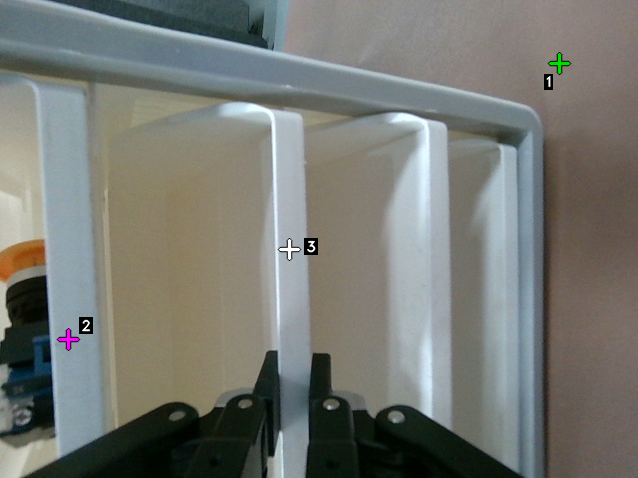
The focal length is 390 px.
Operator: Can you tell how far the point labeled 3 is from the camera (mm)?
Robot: The point labeled 3 lies at roughly 135 millimetres from the camera.
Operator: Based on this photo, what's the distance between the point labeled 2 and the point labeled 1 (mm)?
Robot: Measured in 3D, the distance from the point labeled 2 to the point labeled 1 is 254 millimetres.
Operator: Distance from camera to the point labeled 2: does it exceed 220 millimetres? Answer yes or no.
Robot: No
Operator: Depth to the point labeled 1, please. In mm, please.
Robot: The depth at the point labeled 1 is 205 millimetres.
